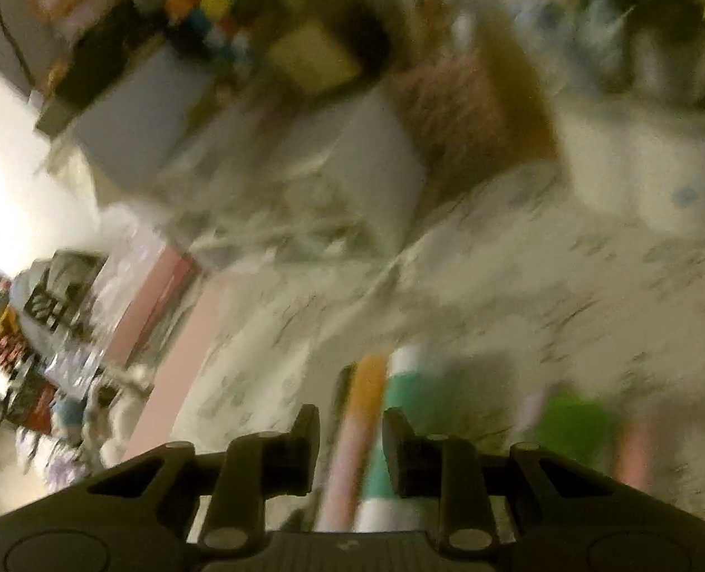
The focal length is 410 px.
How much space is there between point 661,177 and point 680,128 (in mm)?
36

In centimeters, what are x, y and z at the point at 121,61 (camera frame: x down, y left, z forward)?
(-18.4, 18.1, 25.9)

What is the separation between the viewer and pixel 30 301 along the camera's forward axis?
0.527 metres

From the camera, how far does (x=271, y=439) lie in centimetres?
9.5

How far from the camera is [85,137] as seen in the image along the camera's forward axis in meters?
0.229

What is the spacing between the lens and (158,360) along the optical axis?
1.805 feet

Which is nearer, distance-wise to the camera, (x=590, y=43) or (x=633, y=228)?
(x=590, y=43)

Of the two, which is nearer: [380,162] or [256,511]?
[256,511]

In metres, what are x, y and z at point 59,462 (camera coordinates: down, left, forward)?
(0.341, 0.591, 0.627)

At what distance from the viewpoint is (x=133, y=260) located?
1.976ft

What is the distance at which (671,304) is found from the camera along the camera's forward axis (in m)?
0.173

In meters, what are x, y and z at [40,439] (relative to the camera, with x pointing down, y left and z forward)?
(0.632, 1.347, 1.325)

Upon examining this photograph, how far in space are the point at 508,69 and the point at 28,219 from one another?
1.330 m

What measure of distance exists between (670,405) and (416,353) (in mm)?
135

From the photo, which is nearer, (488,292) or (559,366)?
(559,366)

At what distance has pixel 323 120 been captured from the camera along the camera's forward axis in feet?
0.934

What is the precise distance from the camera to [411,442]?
10.0cm

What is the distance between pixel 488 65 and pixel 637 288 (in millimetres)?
179

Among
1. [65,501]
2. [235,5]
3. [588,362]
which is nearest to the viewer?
[65,501]

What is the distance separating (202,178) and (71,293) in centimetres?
53.8

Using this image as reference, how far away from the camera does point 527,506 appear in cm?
6.6

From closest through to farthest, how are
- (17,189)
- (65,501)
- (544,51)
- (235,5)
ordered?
(65,501)
(544,51)
(235,5)
(17,189)

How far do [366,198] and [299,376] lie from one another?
0.129 meters
